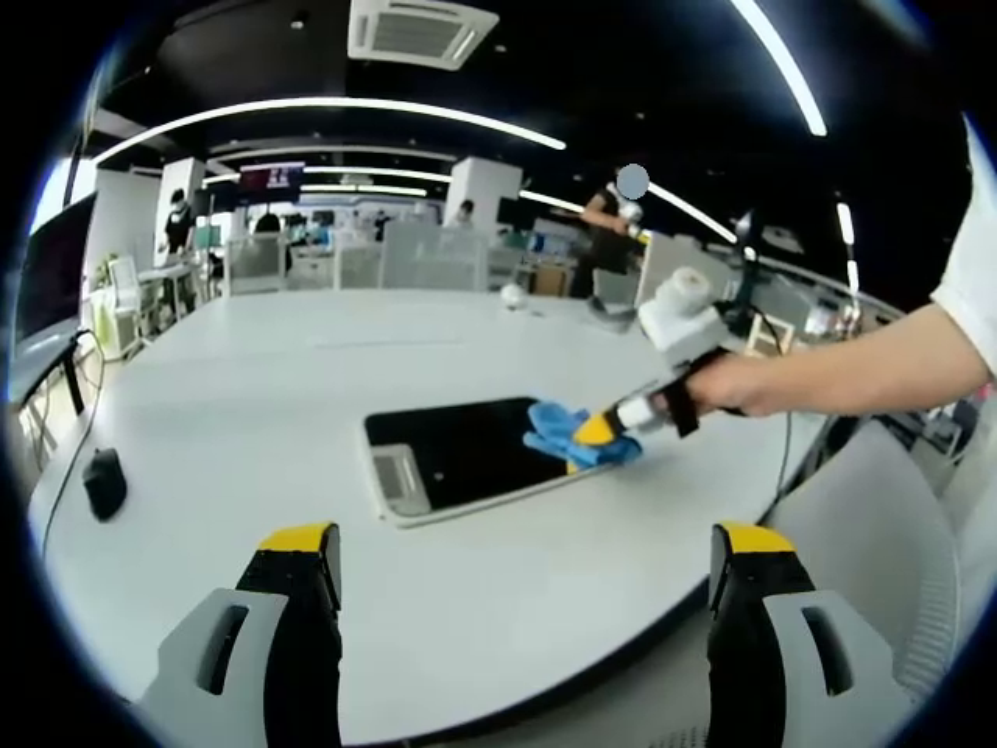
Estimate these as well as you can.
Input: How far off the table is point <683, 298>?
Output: 18.8 cm
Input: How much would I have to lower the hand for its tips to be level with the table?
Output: 10.3 cm
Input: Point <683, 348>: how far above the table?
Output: 14.7 cm
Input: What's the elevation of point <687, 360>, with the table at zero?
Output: 13.7 cm
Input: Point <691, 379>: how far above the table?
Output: 12.3 cm
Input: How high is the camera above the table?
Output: 19.7 cm
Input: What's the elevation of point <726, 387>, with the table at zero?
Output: 12.9 cm
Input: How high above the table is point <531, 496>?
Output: 0.0 cm
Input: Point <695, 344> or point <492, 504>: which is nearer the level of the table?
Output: Point <492, 504>
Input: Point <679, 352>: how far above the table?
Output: 14.3 cm
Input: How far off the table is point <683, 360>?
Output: 13.7 cm
